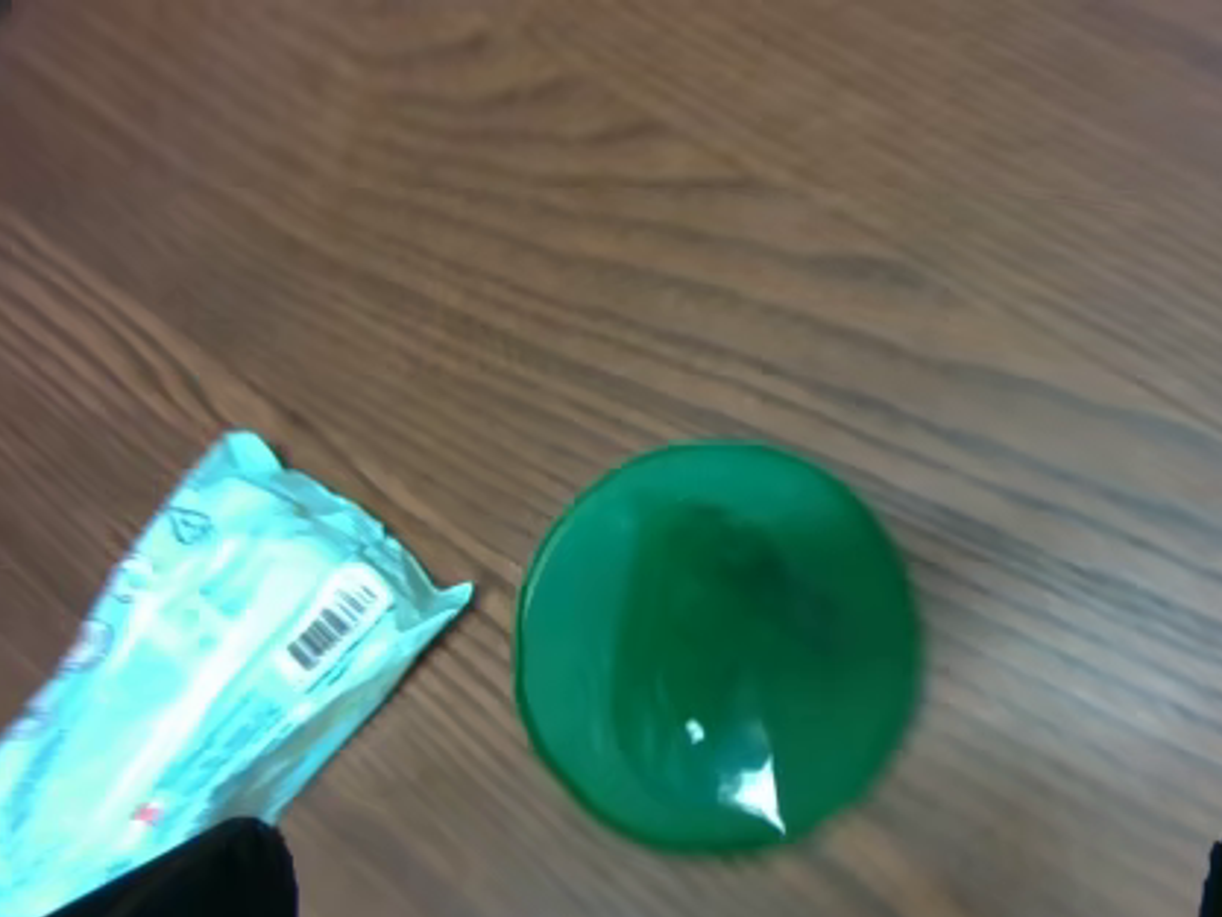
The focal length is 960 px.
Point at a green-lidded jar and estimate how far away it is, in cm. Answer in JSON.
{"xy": [719, 648], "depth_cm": 14.6}
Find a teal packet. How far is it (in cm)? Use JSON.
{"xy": [265, 619], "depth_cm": 22.8}
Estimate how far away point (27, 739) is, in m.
0.221
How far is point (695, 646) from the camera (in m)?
0.146
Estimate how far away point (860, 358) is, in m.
0.240
